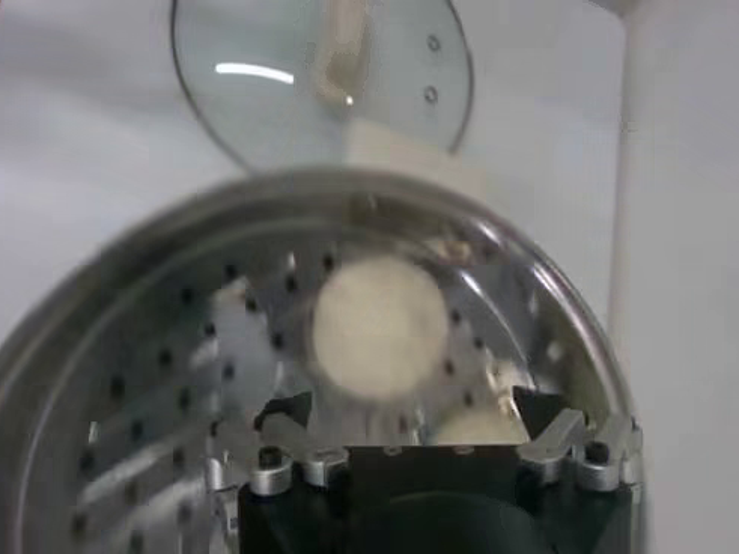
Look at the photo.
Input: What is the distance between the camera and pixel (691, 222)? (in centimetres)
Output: 45.2 centimetres
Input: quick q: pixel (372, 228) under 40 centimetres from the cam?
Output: yes
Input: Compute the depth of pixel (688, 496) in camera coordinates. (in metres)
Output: 0.399 metres
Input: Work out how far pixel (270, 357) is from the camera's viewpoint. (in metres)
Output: 0.271 metres
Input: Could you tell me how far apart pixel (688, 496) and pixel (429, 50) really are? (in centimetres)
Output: 47.1 centimetres
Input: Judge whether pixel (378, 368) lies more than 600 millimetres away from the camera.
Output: no
